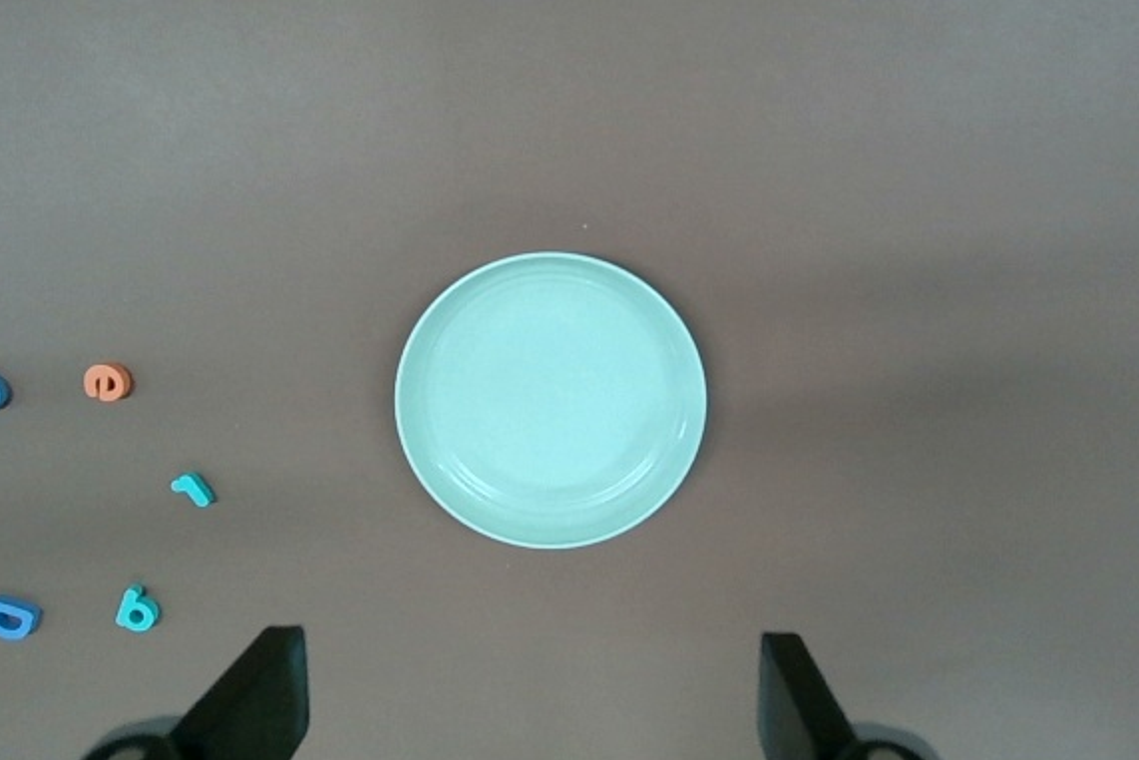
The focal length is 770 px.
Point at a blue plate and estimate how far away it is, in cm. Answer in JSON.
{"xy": [549, 380], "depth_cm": 50.9}
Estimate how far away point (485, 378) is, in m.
0.507
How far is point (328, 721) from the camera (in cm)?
58.6
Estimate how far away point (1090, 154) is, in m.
0.477
